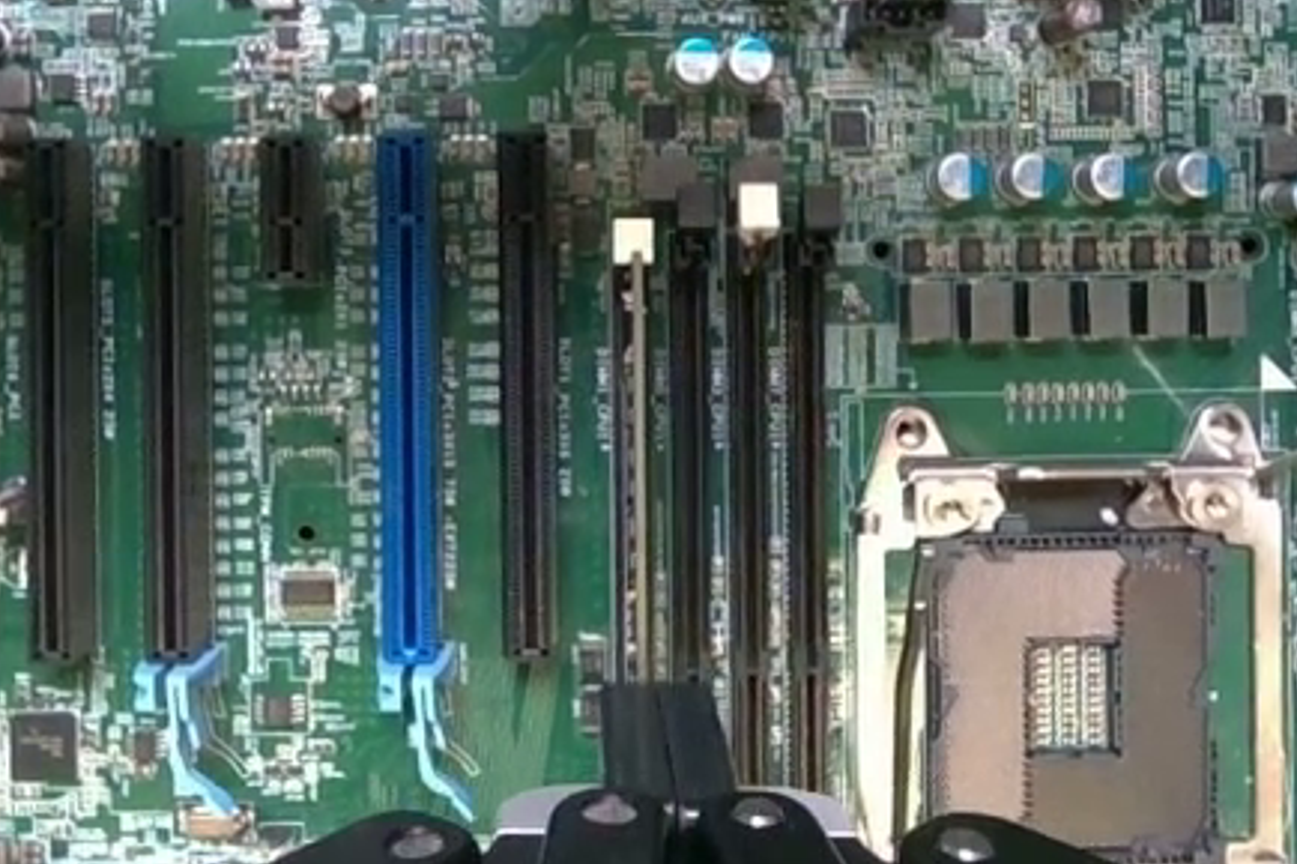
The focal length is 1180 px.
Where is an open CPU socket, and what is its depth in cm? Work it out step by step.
Pixel: (1074, 671)
Edges: (855, 665), (1285, 661)
Apparent size = √((1285 − 855)² + (665 − 661)²) = 430 px
True size ≈ 7.8 cm
Depth = focal length × true size / apparent size = 1180 × 7.8 / 430 = 21.4 cm
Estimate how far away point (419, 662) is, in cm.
19.8
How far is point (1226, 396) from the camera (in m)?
0.209
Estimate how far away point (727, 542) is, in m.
0.207
